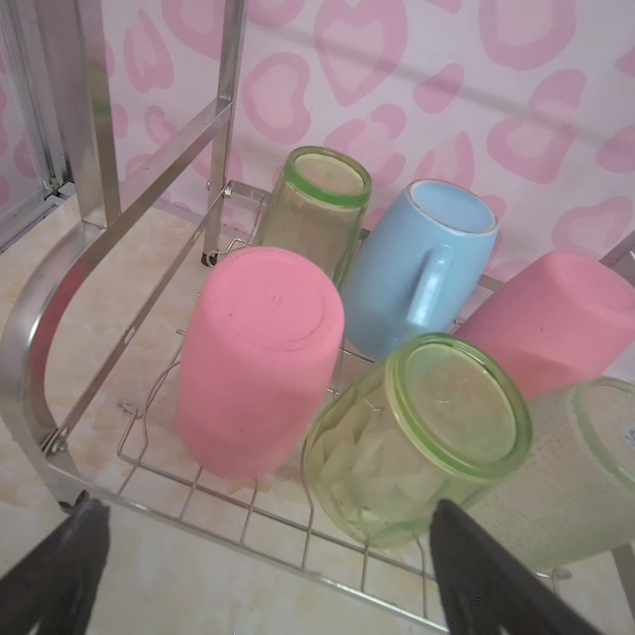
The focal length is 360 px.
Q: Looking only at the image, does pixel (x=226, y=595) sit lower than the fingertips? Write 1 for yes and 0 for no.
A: 1.
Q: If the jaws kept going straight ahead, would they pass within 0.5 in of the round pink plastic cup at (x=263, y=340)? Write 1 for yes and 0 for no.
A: 0
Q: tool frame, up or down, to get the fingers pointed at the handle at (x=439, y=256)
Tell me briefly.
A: It's up in the gripper's frame.
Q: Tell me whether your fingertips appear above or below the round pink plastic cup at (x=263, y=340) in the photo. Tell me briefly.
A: In the photo, the fingertips are below the round pink plastic cup at (x=263, y=340).
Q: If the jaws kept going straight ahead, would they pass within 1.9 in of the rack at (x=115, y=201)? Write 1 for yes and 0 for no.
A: 0
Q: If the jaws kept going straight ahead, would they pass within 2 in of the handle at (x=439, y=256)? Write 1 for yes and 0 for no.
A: 0
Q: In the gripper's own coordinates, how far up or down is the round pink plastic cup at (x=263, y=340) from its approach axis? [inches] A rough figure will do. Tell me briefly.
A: Go 1 in up.
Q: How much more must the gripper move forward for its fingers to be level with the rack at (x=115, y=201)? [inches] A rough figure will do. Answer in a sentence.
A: The remaining forward travel before the fingers are even with the rack at (x=115, y=201) is 4 in.
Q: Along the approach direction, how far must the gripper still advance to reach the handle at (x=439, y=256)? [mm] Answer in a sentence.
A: The approach-axis offset between the TCP and the handle at (x=439, y=256) is 133 mm.
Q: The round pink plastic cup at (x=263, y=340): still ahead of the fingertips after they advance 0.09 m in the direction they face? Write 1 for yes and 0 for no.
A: 0
